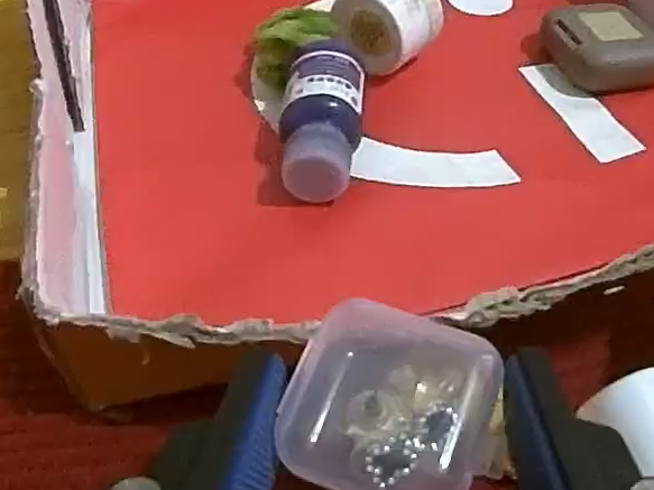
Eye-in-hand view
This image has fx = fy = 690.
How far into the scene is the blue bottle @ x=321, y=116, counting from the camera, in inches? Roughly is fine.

8

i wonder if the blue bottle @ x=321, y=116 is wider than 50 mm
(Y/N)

N

